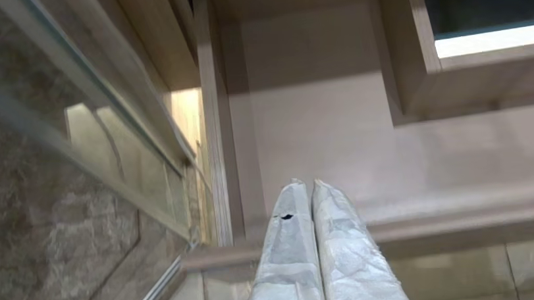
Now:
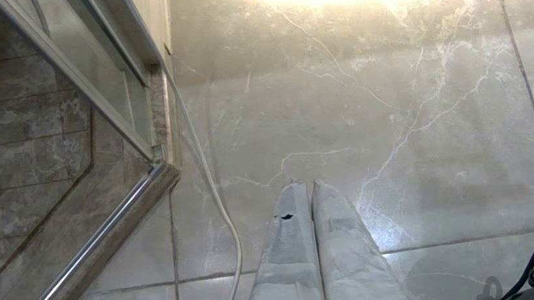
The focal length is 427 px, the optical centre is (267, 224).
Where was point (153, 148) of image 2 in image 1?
[190, 229]
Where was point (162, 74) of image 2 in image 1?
[194, 167]
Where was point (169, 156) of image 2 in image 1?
[203, 236]
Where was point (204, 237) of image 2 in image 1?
[229, 298]
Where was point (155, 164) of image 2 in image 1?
[192, 243]
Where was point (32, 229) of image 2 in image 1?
[94, 293]
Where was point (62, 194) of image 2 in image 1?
[116, 263]
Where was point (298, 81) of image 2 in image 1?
hidden
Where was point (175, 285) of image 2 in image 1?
out of view
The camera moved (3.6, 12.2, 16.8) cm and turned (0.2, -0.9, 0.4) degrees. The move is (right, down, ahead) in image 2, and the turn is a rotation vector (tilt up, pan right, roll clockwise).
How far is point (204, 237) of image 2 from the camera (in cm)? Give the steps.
Same point in image 1: (229, 298)
Lens distortion: small
Without the rotation = (229, 298) rotated by (-0.2, 0.9, -0.4) degrees = (236, 300)
Shift in y = 300 - 237 = 63 px
Pixels from centre = 300 - 224 = 76 px
Depth = (focal length * move down - pixels from centre * move ahead) / shift = (427 * 12.2 - 76 * 16.8) / 63 = (5209.4 - 1276.8) / 63 = 3932.6 / 63 = 62.4 cm
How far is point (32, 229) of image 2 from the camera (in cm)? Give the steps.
Same point in image 1: (94, 293)
Lens distortion: small
Without the rotation = (94, 293) rotated by (-0.2, 0.9, -0.4) degrees = (102, 295)
Shift in x = 102 - 32 = 70 px
Pixels from centre = 102 - 267 = -165 px
Depth = (focal length * move right - pixels from centre * move ahead) / shift = (427 * 3.6 - (-165) * 16.8) / 70 = (1537.2 - (-2772)) / 70 = 4309.2 / 70 = 61.6 cm
